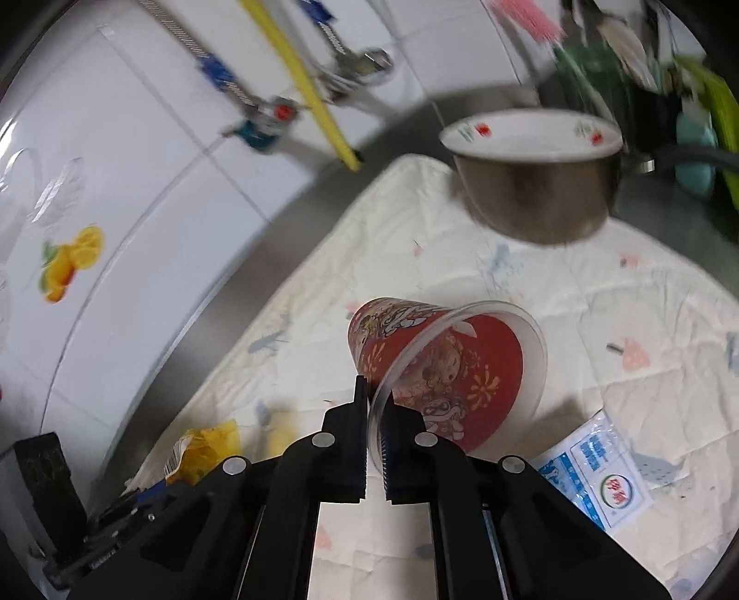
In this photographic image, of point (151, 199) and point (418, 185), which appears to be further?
point (418, 185)

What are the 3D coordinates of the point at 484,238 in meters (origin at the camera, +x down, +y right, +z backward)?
(-0.078, 0.119, -0.269)

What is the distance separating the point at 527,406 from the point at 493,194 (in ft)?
0.59

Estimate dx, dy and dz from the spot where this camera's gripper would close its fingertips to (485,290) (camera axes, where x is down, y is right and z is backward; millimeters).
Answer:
(-58, 101, -104)

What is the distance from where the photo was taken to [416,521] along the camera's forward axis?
5.93 inches

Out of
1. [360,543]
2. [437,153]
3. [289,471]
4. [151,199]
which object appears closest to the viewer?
[289,471]

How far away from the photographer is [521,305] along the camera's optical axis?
0.678ft

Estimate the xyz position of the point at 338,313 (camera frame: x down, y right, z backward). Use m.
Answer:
(-0.001, -0.033, -0.308)

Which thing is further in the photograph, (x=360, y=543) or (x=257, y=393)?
(x=257, y=393)

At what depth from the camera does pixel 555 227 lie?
0.20 metres

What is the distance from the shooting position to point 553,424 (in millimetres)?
145

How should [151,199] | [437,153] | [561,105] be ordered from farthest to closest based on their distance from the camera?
[437,153] → [561,105] → [151,199]

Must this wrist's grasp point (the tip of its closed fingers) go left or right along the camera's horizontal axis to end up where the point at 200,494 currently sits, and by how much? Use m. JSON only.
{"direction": "left", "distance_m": 0.045}

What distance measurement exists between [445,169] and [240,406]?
39.6 centimetres

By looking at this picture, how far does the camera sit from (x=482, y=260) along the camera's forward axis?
0.835 ft

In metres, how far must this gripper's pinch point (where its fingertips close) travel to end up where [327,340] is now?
0.17

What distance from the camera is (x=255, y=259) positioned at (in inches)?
10.65

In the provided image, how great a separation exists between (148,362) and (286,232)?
214mm

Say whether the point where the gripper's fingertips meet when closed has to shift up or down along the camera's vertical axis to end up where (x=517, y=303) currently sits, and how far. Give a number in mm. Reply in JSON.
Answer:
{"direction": "up", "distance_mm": 45}

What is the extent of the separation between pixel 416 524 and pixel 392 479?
128mm

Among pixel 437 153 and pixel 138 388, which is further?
pixel 437 153

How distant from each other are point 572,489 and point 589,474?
0.01 metres

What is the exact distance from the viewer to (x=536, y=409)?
0.16m

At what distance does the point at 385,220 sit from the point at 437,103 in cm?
21.7

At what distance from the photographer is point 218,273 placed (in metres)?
0.27

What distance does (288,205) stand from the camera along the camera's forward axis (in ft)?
0.94

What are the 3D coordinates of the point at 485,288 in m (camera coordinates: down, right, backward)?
(-0.022, 0.102, -0.234)
